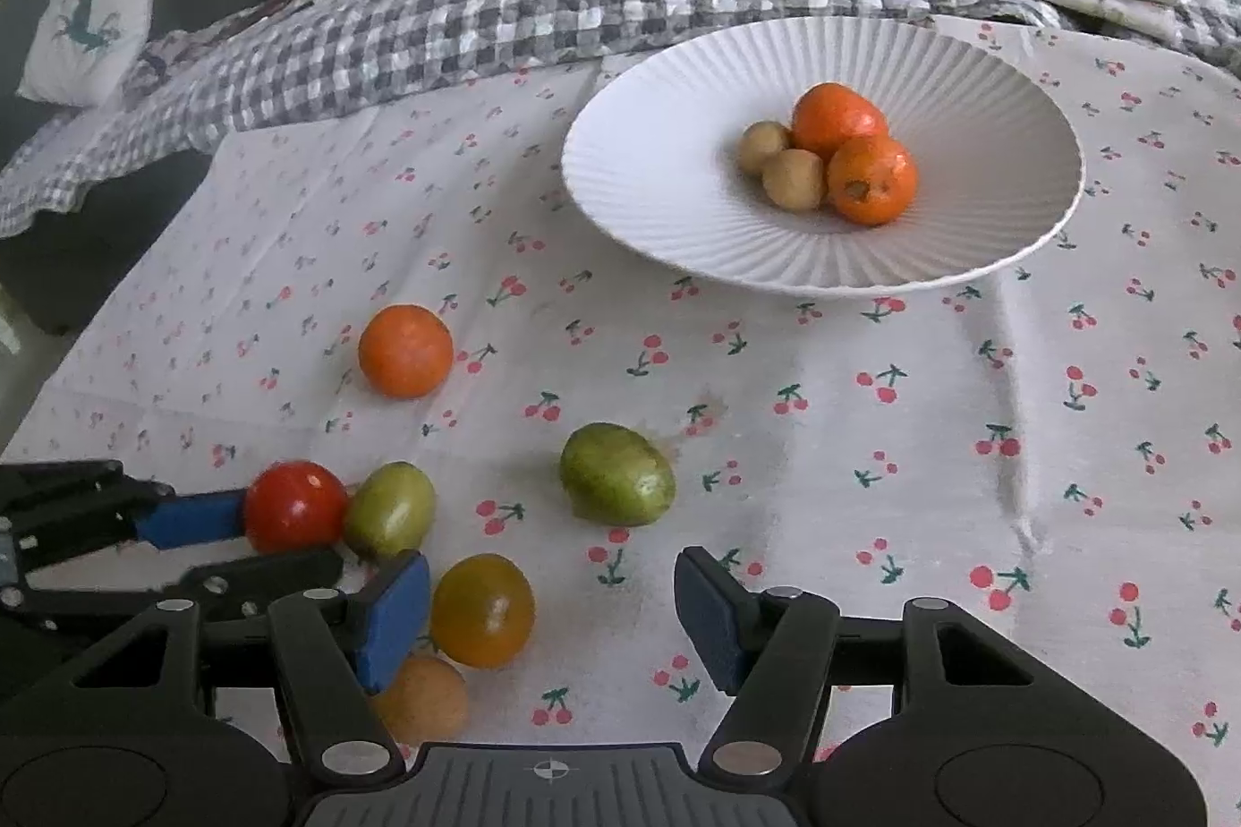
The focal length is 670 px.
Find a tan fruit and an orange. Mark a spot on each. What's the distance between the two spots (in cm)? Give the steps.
Tan fruit: pixel (423, 697), depth ≈ 16.1 cm
Orange: pixel (405, 350), depth ≈ 24.7 cm
Gap in the image plane ≈ 9.9 cm
Depth gap = 24.7 - 16.1 = 8.6 cm
Distance = sqrt(gap in the image plane^2 + depth gap^2) = sqrt(9.9^2 + 8.6^2) = 13.1 cm
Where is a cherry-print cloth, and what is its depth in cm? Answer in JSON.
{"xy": [956, 500], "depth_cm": 16.4}
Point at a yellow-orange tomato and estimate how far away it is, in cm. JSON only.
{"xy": [483, 609], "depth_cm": 17.2}
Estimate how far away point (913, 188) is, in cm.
21.8
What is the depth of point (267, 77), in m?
0.523
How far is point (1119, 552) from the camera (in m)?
0.134
